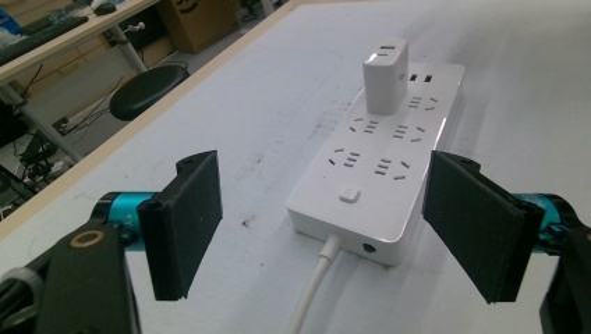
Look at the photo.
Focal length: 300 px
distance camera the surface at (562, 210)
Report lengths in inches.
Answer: 3.0 inches.
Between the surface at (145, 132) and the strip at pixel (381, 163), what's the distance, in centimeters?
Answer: 32.3 centimeters.
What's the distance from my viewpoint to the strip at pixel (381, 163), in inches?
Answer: 9.1 inches.
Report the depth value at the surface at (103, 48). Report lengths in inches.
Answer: 73.7 inches.
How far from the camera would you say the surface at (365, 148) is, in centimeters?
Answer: 24.6 centimeters.
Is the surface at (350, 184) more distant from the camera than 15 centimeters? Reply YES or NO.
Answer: YES.
